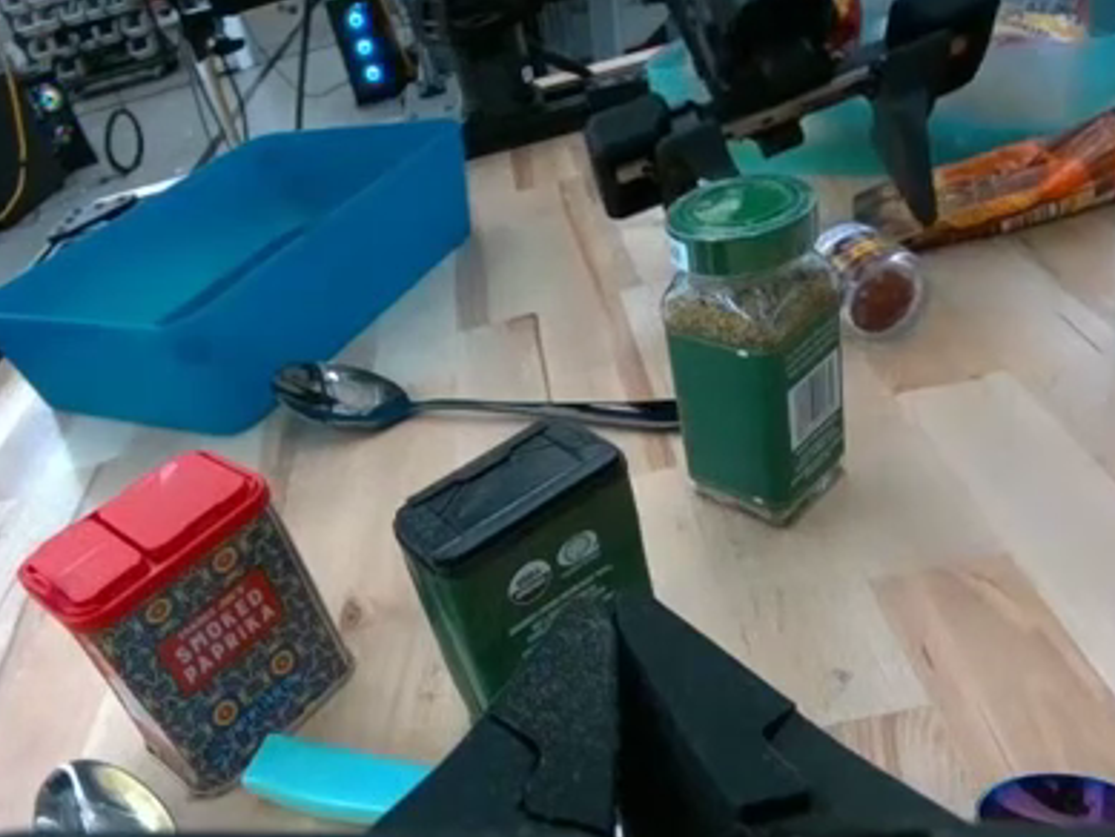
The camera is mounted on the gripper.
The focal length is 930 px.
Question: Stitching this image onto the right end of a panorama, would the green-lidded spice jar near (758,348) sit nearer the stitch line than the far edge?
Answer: no

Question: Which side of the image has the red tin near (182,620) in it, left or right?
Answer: left

